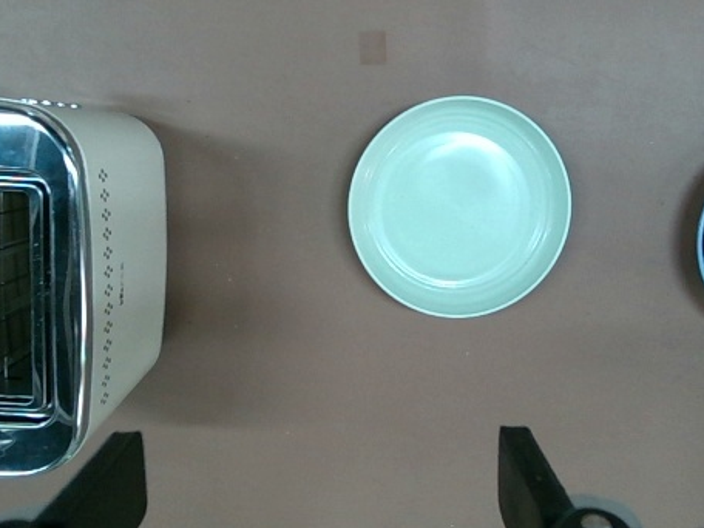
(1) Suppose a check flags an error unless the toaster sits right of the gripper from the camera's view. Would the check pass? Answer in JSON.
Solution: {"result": "no"}
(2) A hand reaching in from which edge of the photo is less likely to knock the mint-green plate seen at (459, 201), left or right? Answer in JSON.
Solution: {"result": "left"}
